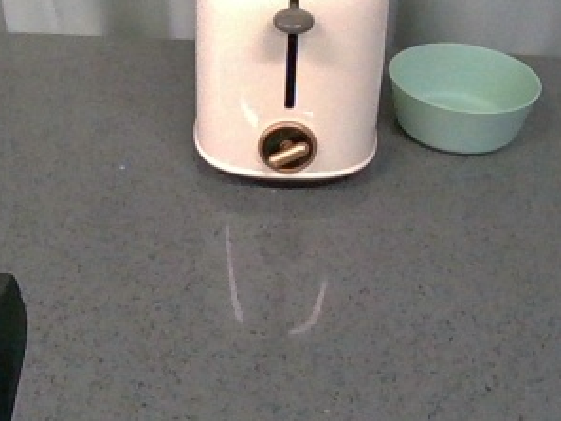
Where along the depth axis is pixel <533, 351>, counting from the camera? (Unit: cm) Looks like 43.3 cm.
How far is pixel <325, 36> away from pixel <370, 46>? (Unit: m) Roughly 0.036 m in a straight line.
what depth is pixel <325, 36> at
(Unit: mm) Approximately 466 mm.
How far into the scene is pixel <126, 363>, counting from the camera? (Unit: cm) I'd say 41.2 cm.
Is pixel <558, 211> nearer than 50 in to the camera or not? yes
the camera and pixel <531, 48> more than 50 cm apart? yes
